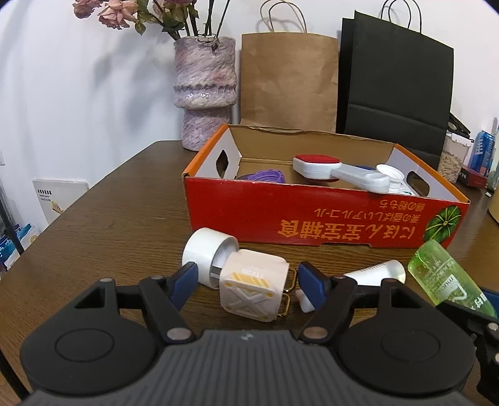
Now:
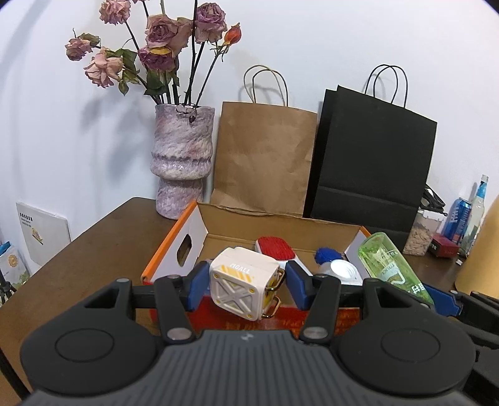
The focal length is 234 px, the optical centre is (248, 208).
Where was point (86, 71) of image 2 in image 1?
[101, 15]
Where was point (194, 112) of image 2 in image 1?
[216, 40]
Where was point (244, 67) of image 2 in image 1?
[259, 3]
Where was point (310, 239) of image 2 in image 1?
[347, 157]
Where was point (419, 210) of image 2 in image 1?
[448, 133]
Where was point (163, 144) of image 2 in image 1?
[186, 75]
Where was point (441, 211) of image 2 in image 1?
[468, 137]
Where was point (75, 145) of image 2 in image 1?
[89, 104]
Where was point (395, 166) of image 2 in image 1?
[420, 87]
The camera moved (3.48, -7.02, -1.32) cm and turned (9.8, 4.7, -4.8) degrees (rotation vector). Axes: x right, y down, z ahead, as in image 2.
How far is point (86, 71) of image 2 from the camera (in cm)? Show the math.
Match in image 1: (101, 15)
Lens distortion: too large to triangulate
Depth by eye ≈ 27.3 cm
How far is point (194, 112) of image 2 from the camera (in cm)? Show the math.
Match in image 1: (216, 40)
Lens distortion: too large to triangulate
Depth by eye ≈ 40.1 cm
